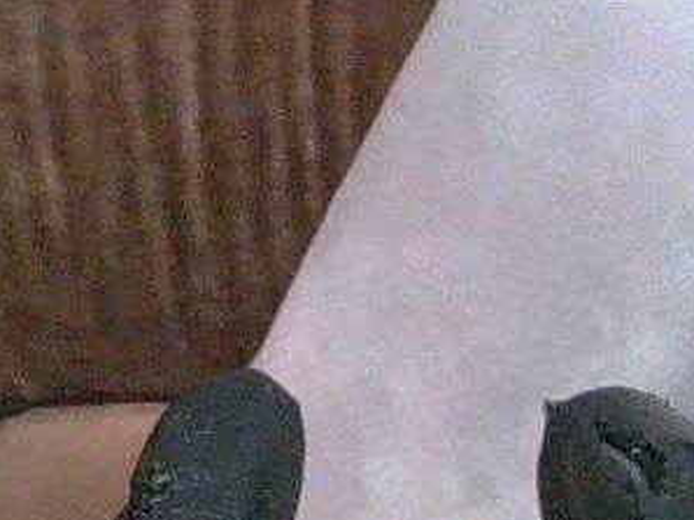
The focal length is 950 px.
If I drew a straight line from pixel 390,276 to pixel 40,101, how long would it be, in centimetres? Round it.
roughly 29 cm

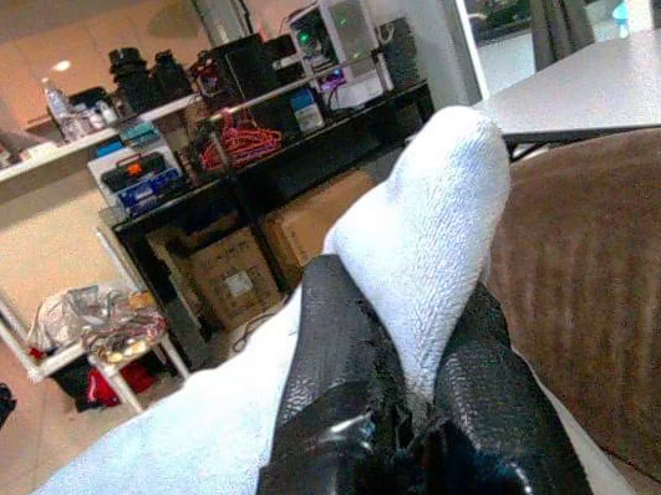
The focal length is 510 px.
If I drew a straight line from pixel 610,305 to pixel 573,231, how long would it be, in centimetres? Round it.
roughly 10 cm

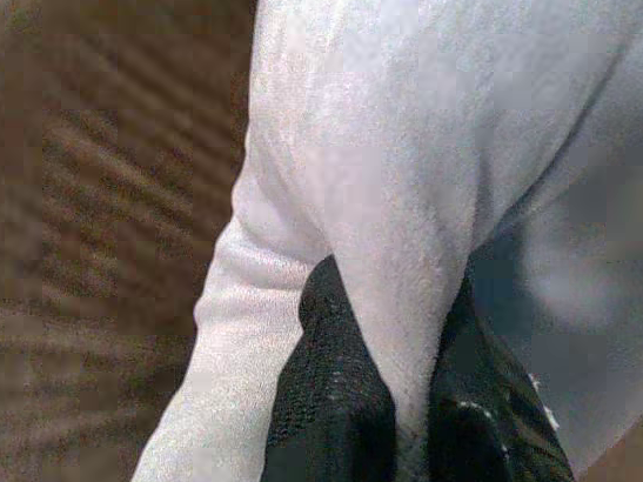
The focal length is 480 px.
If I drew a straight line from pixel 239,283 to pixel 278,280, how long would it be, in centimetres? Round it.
roughly 2 cm

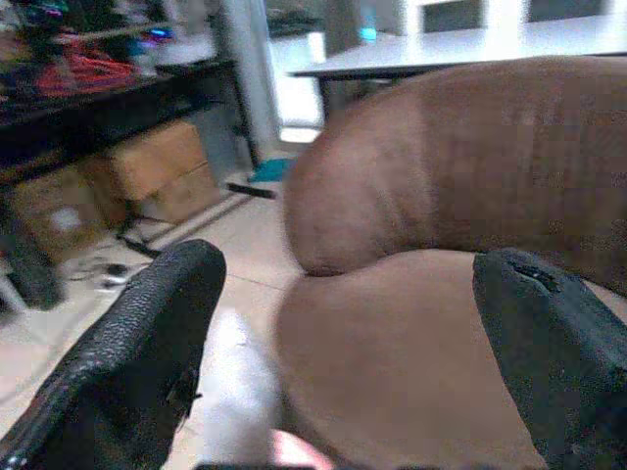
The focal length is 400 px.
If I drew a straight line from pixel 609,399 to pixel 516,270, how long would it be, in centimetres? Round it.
roughly 3 cm

